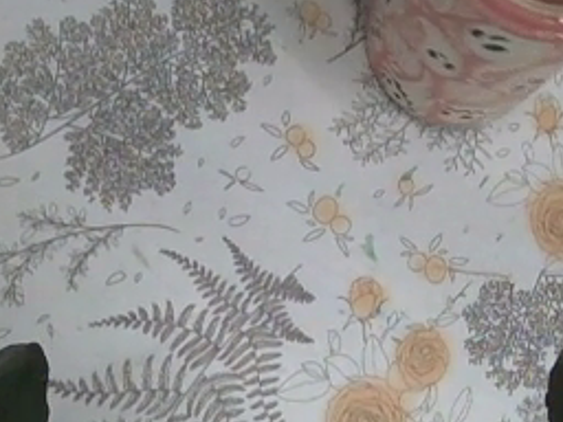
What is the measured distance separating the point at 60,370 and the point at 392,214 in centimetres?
16.6

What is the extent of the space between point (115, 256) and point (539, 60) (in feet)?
0.616

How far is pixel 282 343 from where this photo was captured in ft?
1.242

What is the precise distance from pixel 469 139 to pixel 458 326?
0.303 ft

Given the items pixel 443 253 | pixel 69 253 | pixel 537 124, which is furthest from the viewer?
pixel 537 124

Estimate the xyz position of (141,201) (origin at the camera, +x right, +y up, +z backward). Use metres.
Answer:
(-0.060, 0.004, -0.371)

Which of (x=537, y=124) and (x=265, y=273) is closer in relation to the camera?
(x=265, y=273)

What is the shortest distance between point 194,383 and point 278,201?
0.089 m

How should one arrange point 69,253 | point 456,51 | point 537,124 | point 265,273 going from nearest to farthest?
point 456,51 → point 69,253 → point 265,273 → point 537,124

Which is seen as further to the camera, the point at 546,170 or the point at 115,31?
the point at 546,170

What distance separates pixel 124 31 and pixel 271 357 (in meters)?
0.157

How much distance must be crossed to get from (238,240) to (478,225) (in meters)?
0.121

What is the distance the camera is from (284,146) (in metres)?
0.394

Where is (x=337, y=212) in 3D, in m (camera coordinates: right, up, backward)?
(0.026, -0.001, -0.397)

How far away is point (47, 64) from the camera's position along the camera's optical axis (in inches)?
14.52

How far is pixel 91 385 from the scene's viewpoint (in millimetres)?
352

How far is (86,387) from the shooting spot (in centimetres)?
35.1

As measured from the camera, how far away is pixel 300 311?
0.384 metres

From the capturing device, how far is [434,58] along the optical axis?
0.350 m

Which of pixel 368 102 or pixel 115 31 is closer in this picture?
pixel 115 31

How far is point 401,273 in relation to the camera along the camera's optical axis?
401mm

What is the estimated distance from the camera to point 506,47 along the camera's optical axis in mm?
315

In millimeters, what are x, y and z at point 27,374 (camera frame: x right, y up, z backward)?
(-41, -27, -139)
